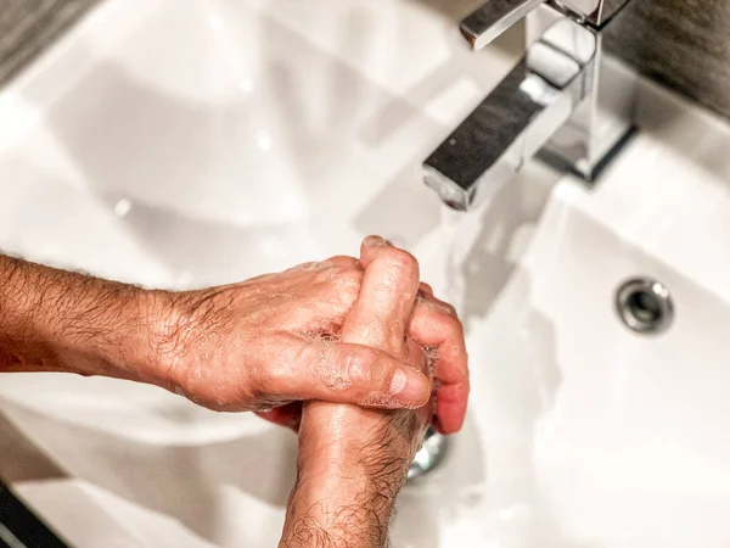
The faucet spout sits 598 millimetres from the camera.
Straight-line distance, the faucet spout at (515, 117) to the drain cover at (645, 306): 138 millimetres.
The drain cover at (645, 306) appears at a camera distance of 676 millimetres.
The depth of pixel (697, 402) is 658 millimetres.
The z-distance from the camera to pixel (725, 71) is 613 millimetres.
